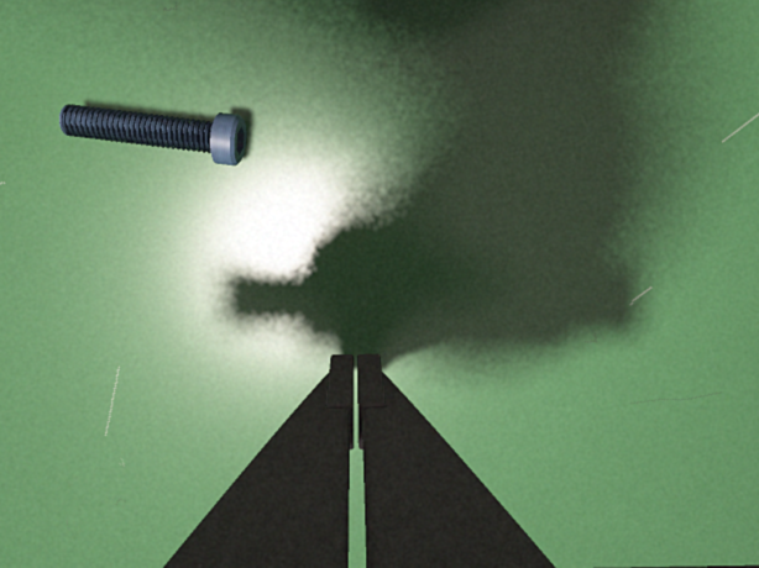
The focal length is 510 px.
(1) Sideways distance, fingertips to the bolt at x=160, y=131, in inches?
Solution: From here, 1.8 inches to the left.
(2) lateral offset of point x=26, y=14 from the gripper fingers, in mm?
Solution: Roughly 81 millimetres to the left.
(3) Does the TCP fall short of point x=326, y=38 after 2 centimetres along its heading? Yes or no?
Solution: no
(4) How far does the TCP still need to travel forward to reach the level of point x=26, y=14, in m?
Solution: 0.014 metres in the pointing direction.
